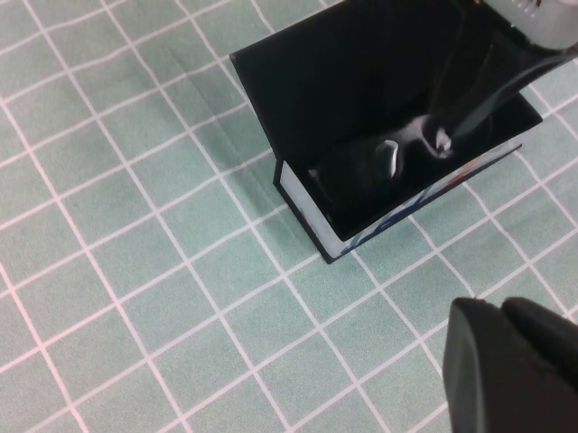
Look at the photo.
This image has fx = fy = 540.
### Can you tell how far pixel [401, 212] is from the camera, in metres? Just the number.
0.339

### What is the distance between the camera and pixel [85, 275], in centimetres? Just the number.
33.1

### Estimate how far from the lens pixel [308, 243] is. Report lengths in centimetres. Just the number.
34.7

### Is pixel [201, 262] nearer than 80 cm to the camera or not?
Yes.

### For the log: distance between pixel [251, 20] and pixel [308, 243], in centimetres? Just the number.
17.7

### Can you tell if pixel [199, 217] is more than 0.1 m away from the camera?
Yes.

